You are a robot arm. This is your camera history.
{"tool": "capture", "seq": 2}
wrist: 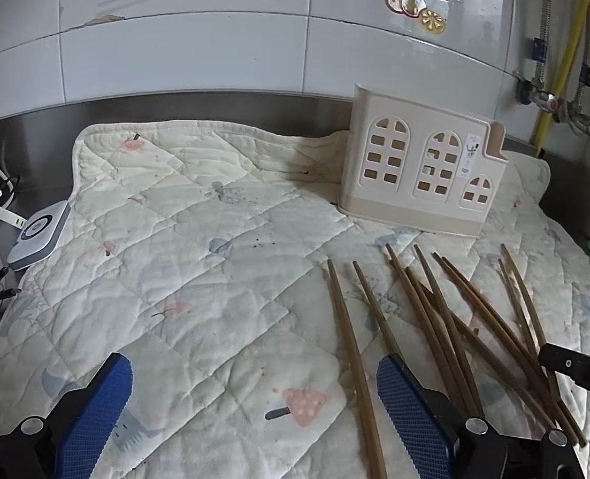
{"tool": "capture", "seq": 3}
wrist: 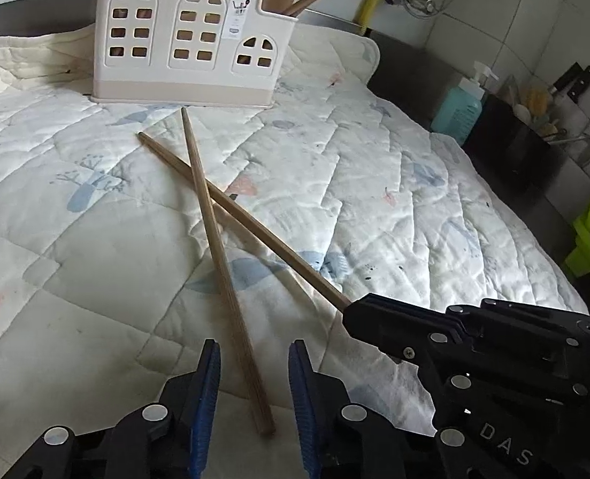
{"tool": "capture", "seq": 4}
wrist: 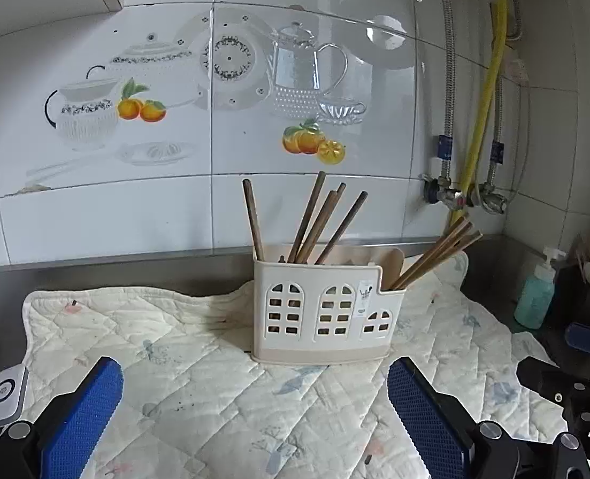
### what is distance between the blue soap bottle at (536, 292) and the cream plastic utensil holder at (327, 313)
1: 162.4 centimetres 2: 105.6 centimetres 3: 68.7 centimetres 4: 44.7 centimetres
4

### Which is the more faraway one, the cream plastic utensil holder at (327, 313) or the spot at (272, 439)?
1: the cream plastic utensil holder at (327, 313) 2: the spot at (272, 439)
1

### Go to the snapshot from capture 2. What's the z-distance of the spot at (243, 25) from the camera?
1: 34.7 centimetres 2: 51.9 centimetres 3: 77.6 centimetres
1

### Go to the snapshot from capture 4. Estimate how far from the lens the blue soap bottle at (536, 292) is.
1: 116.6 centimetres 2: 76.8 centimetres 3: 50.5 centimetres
3

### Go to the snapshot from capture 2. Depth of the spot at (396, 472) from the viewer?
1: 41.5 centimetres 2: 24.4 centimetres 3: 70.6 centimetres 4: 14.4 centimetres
4

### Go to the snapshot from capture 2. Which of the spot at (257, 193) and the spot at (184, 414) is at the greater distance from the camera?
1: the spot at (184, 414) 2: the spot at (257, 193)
2

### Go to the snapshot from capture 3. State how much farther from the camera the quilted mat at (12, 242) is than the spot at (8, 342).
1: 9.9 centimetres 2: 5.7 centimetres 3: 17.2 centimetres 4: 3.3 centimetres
4

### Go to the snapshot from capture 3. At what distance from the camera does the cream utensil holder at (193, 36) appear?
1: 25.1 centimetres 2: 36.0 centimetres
1

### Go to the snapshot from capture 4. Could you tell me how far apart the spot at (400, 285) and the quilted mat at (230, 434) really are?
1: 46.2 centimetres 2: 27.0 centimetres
2

